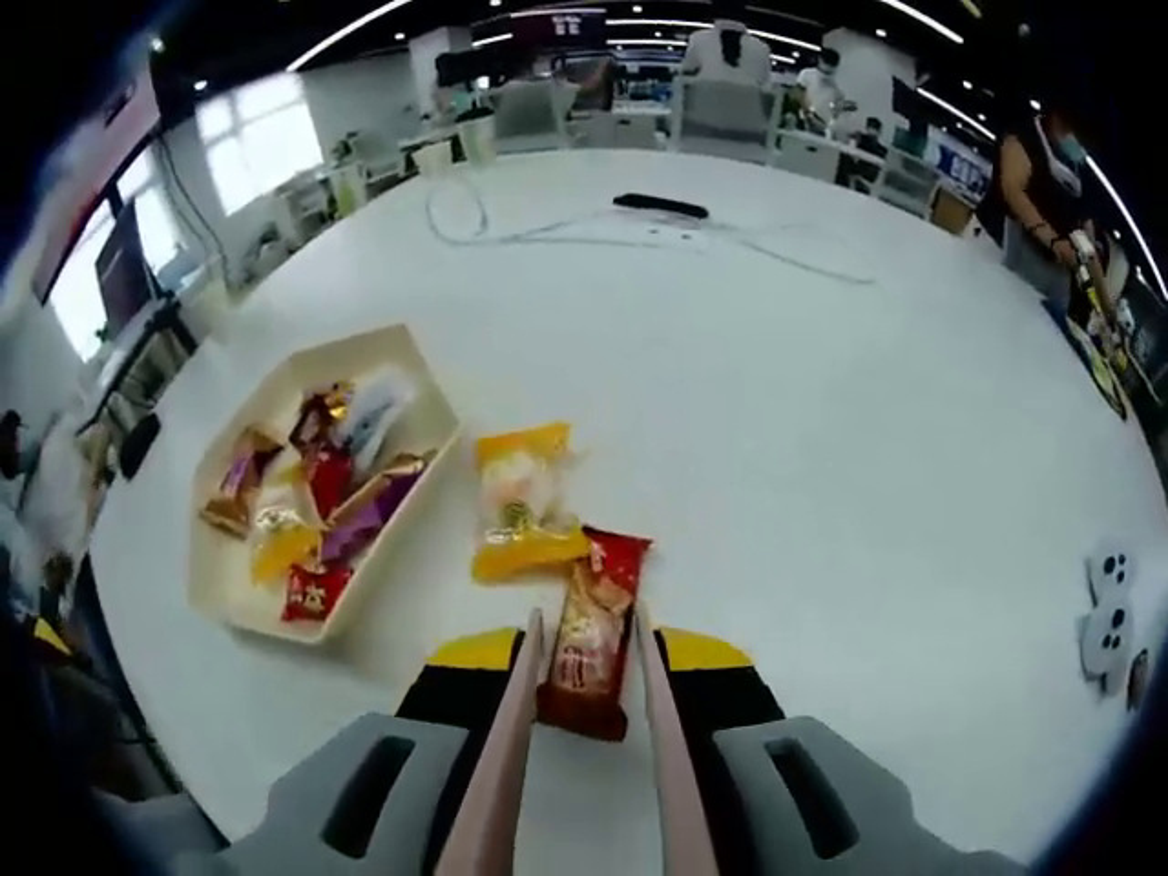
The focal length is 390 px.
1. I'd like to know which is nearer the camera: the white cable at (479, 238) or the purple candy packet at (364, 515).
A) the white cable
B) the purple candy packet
B)
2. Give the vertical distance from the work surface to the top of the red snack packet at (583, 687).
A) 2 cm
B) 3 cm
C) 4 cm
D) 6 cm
A)
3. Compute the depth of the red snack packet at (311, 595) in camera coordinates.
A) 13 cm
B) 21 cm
A)
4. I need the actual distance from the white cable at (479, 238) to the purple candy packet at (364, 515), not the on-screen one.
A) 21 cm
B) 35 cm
B)
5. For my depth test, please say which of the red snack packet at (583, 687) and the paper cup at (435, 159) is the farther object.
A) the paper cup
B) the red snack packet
A)
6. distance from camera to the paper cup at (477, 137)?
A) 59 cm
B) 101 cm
A)
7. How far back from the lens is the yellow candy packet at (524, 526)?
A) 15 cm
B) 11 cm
A)
